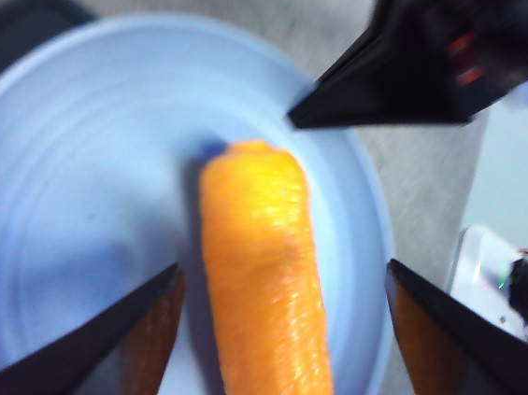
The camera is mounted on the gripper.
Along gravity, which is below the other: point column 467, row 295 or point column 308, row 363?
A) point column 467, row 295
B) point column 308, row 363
A) point column 467, row 295
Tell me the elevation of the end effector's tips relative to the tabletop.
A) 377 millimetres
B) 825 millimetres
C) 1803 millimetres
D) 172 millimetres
D) 172 millimetres
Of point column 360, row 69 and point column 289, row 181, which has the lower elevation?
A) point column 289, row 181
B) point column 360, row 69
A) point column 289, row 181
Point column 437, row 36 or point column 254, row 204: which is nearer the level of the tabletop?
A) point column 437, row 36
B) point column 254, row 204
B) point column 254, row 204
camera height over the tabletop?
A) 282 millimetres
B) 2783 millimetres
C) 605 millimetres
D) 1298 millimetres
A) 282 millimetres
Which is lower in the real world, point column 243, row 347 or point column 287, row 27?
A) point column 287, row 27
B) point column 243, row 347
A) point column 287, row 27
